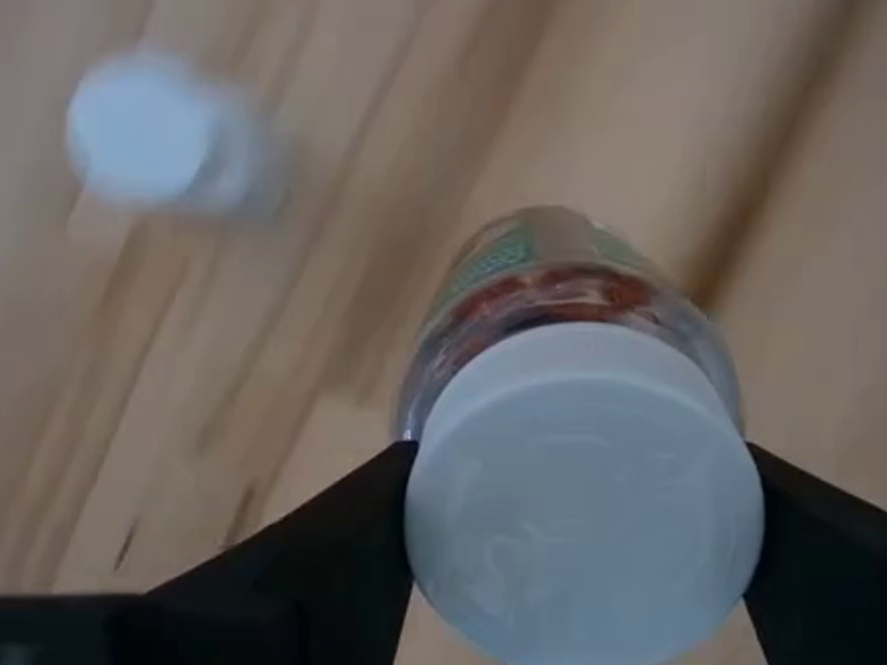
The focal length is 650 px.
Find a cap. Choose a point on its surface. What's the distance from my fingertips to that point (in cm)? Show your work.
Where the fingertips would meet: at (579, 480), depth ~ 11.0 cm
Cap: at (583, 517), depth ~ 8.7 cm
Forward = object depth - fingertip depth = 8.7 - 11.0 = -2.3 cm
Right of the fingertips ~ -0.1 cm
Down from the fingertips ~ 0.1 cm
Total distance = sqrt(forward**2 + right**2 + down**2) = sqrt((-2.3)**2 + (-0.1)**2 + 0.1**2) = 2.3 cm
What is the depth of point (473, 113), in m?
0.28
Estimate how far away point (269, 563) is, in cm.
6.4
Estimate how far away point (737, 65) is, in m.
0.29
